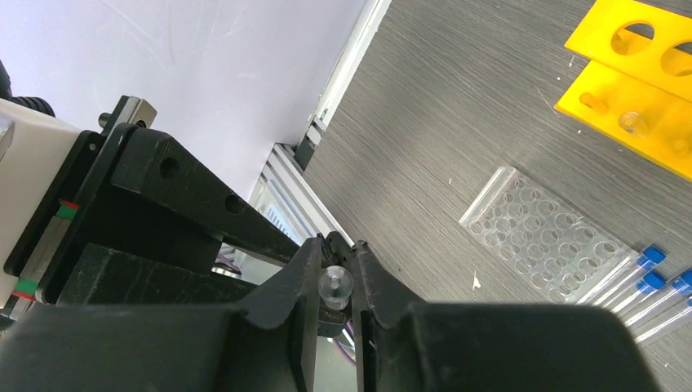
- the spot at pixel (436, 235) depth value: 43.8 centimeters
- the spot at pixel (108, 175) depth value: 11.2 centimeters
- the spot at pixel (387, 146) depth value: 48.3 centimeters
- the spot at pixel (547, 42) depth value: 34.1 centimeters
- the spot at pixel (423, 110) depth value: 44.1 centimeters
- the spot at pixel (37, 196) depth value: 10.6 centimeters
